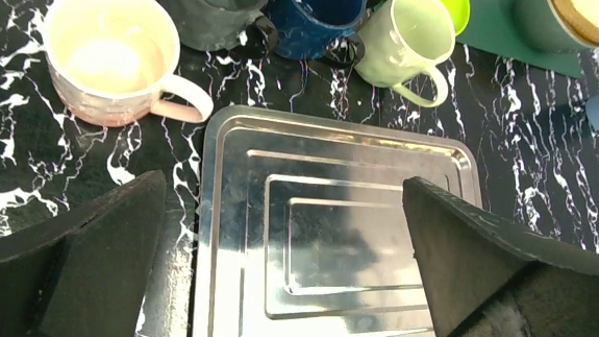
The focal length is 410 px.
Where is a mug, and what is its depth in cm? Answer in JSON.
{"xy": [110, 40], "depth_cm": 34.2}
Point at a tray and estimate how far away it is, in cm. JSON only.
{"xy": [309, 287], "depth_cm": 38.5}
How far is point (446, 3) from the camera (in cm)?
57.5
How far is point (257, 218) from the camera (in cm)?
38.0
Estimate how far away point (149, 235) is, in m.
0.13
